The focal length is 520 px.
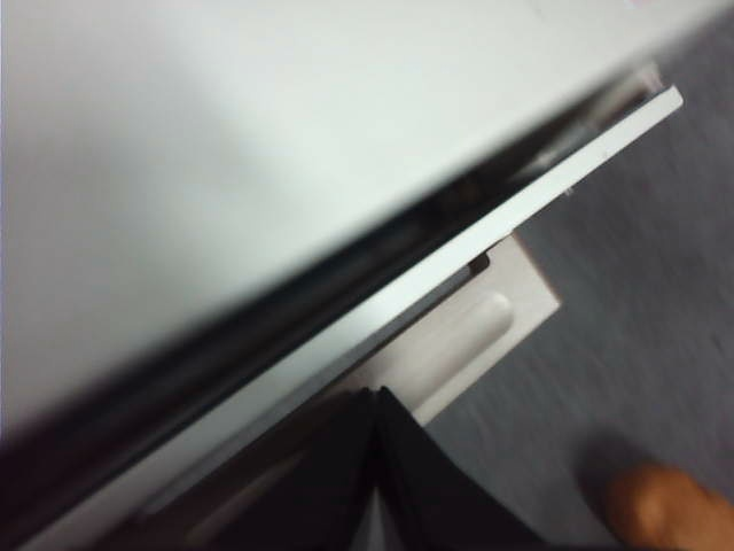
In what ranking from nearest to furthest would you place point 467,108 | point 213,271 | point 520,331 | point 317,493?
point 317,493 < point 213,271 < point 467,108 < point 520,331

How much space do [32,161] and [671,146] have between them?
0.460 meters

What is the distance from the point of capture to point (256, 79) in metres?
0.116

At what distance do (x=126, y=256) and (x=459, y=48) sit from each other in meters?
0.092

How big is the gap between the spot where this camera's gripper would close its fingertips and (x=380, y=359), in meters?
0.016

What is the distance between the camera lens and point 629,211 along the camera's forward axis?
1.311ft

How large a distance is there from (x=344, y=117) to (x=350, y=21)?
25 mm

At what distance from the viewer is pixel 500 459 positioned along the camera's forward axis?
31.8 cm

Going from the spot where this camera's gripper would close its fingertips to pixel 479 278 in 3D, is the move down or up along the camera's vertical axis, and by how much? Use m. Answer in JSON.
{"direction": "up", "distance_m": 0.029}

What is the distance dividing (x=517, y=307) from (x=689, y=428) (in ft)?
0.925

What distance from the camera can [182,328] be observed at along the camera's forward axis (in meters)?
0.104

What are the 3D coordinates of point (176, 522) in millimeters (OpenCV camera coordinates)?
(-46, 57, 120)

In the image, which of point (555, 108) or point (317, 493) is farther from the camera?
point (555, 108)

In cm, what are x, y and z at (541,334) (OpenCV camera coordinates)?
(11.2, 3.9, 35.1)

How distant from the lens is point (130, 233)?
10.2 cm

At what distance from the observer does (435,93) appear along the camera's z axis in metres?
0.127

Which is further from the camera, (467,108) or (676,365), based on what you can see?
(676,365)

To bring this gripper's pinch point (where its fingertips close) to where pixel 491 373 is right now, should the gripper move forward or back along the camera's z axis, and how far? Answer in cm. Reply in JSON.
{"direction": "forward", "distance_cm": 21.1}

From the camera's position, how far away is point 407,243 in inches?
5.19

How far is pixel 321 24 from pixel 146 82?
1.65 inches

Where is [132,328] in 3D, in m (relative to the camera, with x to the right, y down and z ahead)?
(-0.047, 0.010, 0.100)

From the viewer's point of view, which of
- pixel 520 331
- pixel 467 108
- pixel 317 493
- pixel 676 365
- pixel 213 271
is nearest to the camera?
pixel 317 493

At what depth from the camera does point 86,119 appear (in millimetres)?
105

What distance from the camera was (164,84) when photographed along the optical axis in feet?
0.364

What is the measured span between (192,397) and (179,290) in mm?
27

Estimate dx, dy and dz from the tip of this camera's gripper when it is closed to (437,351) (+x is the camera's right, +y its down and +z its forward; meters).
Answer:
(0.016, -0.009, 0.019)

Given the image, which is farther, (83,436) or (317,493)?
(83,436)
